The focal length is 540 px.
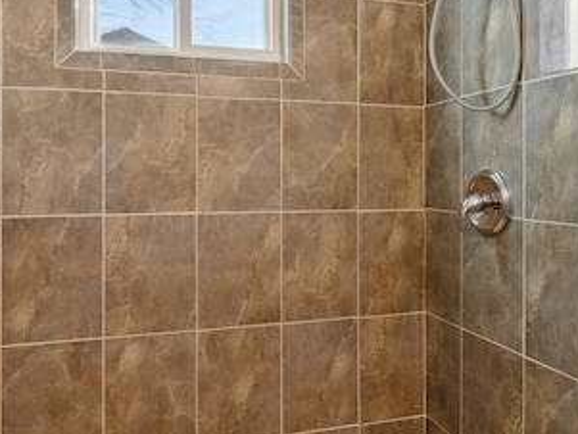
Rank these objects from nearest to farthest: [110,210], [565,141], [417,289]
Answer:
1. [565,141]
2. [110,210]
3. [417,289]

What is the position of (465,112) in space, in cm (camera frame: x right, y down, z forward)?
(55, -33, 165)

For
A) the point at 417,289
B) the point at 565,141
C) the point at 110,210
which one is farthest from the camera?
the point at 417,289

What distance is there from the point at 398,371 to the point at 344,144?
0.81m

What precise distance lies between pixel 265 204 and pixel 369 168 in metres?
0.39

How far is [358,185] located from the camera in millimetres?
1836

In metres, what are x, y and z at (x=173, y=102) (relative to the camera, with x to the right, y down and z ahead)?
(-0.36, -0.36, 1.64)

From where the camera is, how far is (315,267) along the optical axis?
5.95ft

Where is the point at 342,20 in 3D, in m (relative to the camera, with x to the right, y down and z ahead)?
(0.18, -0.67, 1.78)

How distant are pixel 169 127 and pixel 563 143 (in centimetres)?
109

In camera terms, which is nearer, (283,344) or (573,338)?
(573,338)

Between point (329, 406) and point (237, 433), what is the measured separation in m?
0.32

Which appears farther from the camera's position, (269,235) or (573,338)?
(269,235)

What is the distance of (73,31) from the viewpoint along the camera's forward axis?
1561 mm

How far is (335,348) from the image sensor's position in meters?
1.85

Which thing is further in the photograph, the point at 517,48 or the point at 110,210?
the point at 110,210

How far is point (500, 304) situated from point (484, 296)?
7cm

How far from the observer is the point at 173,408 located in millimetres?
1708

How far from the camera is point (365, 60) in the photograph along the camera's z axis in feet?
5.95

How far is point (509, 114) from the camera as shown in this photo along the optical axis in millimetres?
1448

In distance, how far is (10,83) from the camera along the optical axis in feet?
4.97

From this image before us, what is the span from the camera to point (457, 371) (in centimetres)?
175

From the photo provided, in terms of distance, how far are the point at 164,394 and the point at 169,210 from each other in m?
0.57
